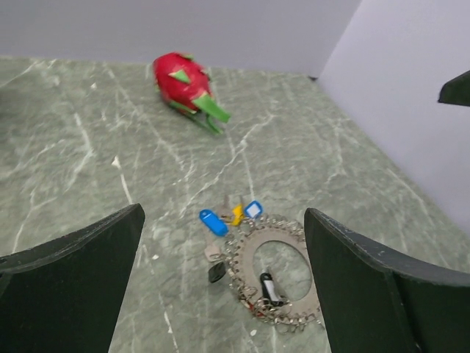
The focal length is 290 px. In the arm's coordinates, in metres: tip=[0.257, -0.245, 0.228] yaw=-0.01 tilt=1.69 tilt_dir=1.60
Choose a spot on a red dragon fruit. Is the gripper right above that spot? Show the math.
Red dragon fruit: at (181, 80)
Going straight down, the gripper lands at: (160, 340)
Error right in the picture ≈ -0.051 m (measured parallel to the ground, though from here the point appears right of the landing spot)
Error up in the picture ≈ 0.376 m
Picture right, in the arm's axes = (cos(yaw), sin(yaw)) = (cos(-0.01), sin(-0.01)) = (1.000, -0.010)
Picture up, in the arm's axes = (-sin(yaw), cos(yaw)) = (0.010, 1.000)
Move = error right × picture right + error up × picture up = -0.051 × (1.000, -0.010) + 0.376 × (0.010, 1.000) = (-0.047, 0.377) m
Target = tip + move = (0.257, -0.245) + (-0.047, 0.377) = (0.210, 0.132) m
Length of the move = √((-0.047)² + 0.377²) = 0.380 m
Lined up (within 0.02 m)? 0.380 ≥ 0.02, so no
